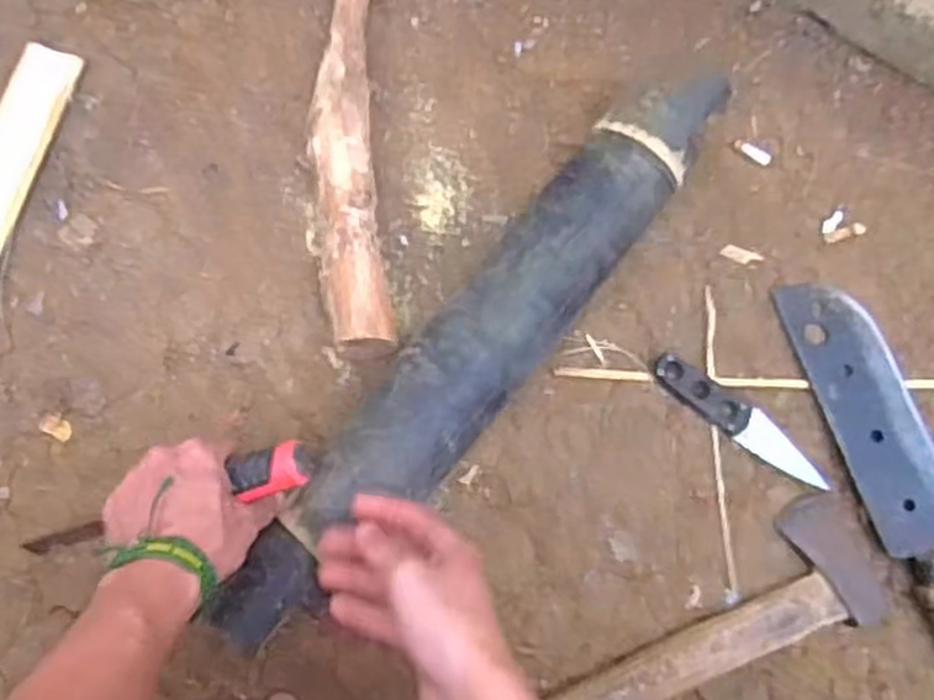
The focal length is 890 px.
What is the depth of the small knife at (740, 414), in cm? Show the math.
Edge pixels: (655, 357), (831, 489)
Real span across the view ≈ 16.6 cm
Span in pixels = sqrt((831 - 655)^2 + (489 - 357)^2) = 220 px
Depth = focal length * real span / span in pixels = 890 * 16.6 / 220 = 67.2 cm
